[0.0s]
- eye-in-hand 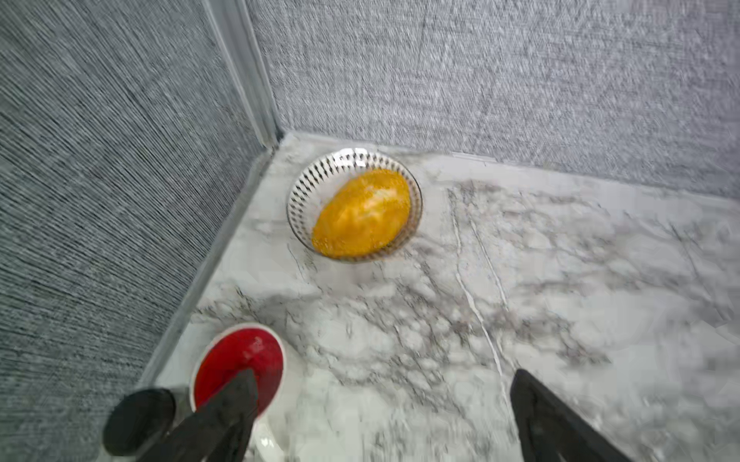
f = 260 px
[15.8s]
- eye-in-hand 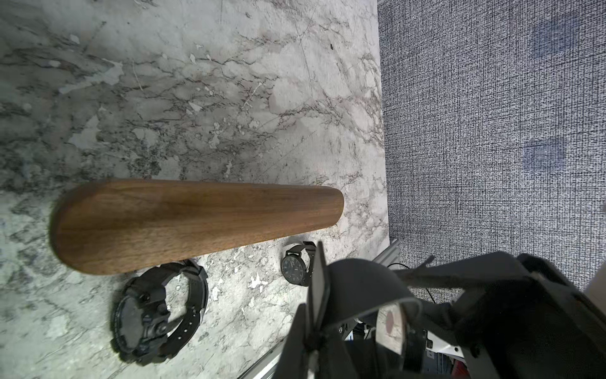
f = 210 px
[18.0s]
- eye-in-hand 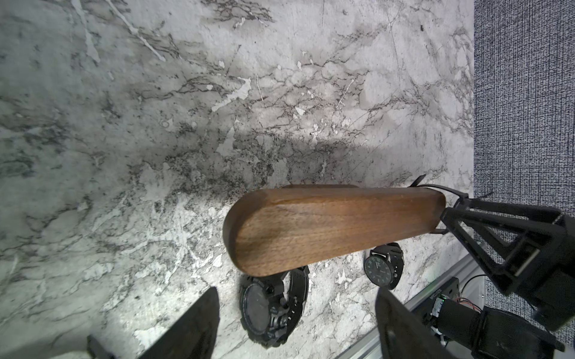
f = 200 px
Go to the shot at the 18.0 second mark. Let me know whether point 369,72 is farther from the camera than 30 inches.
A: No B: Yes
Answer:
A
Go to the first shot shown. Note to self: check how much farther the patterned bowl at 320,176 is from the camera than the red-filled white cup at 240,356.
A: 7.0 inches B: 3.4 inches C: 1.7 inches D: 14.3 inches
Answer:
A
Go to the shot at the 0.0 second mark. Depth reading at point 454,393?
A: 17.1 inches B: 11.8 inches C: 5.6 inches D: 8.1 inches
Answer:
B
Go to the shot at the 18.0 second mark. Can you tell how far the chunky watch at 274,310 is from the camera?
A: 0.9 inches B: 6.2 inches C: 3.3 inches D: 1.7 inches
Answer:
B
